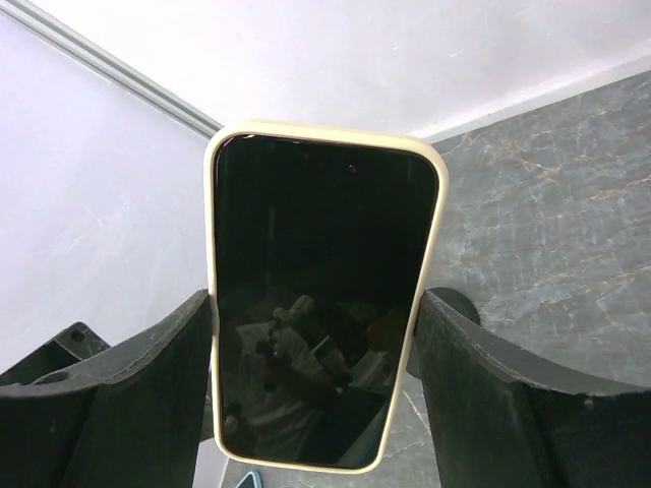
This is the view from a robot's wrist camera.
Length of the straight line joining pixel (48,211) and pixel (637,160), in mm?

778 mm

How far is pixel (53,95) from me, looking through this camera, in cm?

63.8 cm

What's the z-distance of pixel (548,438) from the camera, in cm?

6.1 cm

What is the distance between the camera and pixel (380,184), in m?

0.123 m

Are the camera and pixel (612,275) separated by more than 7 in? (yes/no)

Yes

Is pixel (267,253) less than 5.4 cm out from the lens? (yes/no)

No

